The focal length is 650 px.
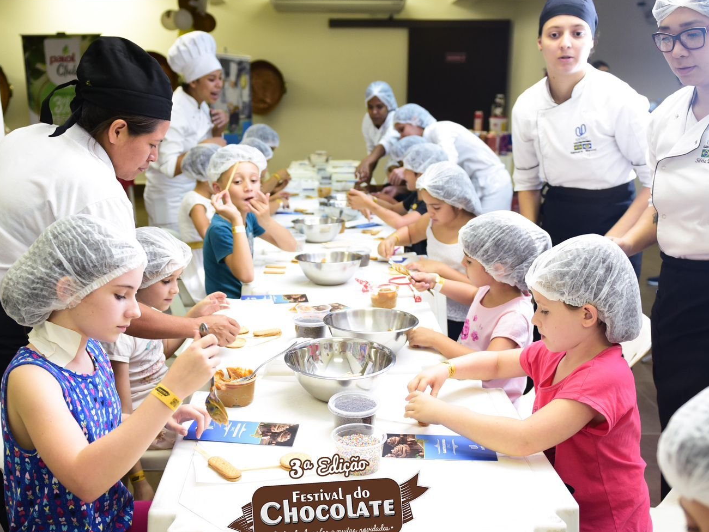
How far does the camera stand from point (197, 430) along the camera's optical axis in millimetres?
1559

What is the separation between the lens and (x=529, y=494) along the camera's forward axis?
1.33m

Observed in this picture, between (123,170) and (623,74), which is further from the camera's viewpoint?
(623,74)

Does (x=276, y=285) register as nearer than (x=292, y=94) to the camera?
Yes

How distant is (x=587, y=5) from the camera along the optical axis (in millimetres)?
2831

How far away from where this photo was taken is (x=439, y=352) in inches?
81.3

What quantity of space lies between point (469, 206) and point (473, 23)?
24.6 feet

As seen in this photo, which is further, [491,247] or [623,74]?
[623,74]

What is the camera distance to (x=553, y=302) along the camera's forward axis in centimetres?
160

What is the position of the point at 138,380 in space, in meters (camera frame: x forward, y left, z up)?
(2.36, 0.79, -0.42)

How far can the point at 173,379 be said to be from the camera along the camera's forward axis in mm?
1380

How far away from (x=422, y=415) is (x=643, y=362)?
3473 mm

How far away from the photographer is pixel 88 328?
143 cm

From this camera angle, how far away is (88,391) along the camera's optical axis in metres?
1.47

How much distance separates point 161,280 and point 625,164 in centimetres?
209

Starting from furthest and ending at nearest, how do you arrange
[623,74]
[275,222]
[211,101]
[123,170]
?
[623,74] > [211,101] > [275,222] > [123,170]

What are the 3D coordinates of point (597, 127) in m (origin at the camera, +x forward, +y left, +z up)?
(2.90, -1.07, 0.61)

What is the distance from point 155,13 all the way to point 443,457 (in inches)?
377

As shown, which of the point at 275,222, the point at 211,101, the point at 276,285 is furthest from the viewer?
the point at 211,101

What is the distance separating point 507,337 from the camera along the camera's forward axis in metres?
2.04

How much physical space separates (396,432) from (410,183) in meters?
2.75

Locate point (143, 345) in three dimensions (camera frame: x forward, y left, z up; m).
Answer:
(2.32, 0.76, -0.29)

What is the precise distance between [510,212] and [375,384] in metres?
0.90
